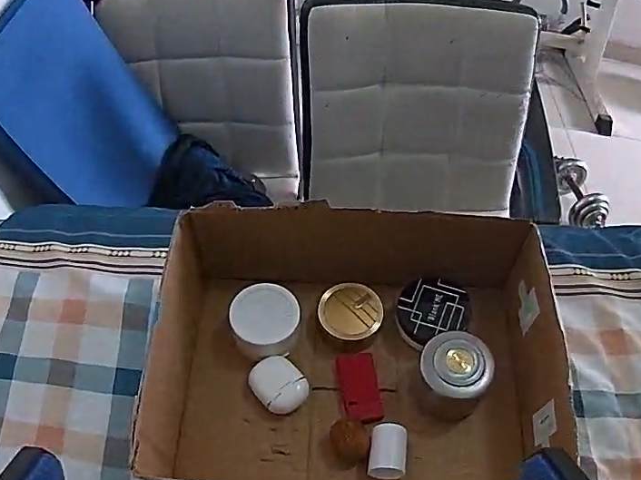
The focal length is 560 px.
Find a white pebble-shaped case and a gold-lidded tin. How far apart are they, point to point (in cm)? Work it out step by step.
White pebble-shaped case: at (278, 384), depth: about 48.2 cm
Gold-lidded tin: at (352, 313), depth: about 51.7 cm
Difference in the image plane: about 9.1 cm
Depth difference = 51.7 - 48.2 = 3.5 cm
Straight-line distance = sqrt(difference in the image plane^2 + depth difference^2) = sqrt(9.1^2 + 3.5^2) = 9.7 cm
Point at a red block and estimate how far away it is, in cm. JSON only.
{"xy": [359, 384], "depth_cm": 49.7}
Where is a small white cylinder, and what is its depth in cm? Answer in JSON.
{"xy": [389, 449], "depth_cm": 44.2}
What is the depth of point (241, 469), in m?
0.459
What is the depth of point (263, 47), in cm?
88.6
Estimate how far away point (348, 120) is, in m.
0.881
